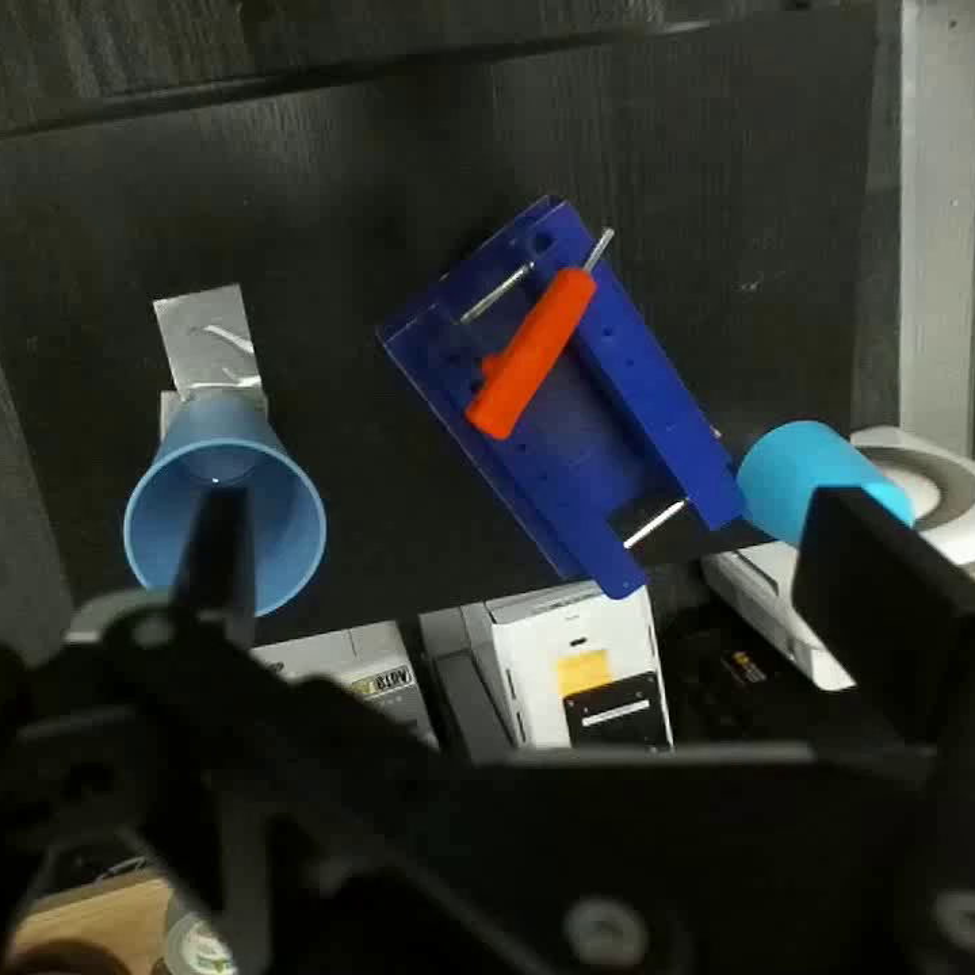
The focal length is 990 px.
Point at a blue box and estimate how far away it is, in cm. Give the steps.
Location: (668, 394)
Edge pixels: (483, 476), (657, 344)
Size in pixels = √((657 − 483)² + (476 − 344)²) = 218 px
Actual size ≈ 12.2 cm
Depth = focal length × actual size / size in pixels = 990 × 12.2 / 218 = 55.4 cm
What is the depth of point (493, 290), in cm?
55.8
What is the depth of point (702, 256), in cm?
57.3
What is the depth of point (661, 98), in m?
0.544
